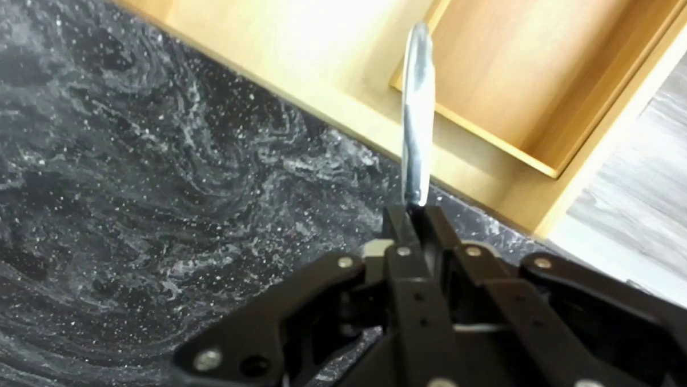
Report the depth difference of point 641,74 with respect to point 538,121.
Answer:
-67 millimeters.
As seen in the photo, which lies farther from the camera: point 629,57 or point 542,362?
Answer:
Point 629,57.
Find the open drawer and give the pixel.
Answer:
315,38
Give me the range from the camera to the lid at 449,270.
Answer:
Not visible.
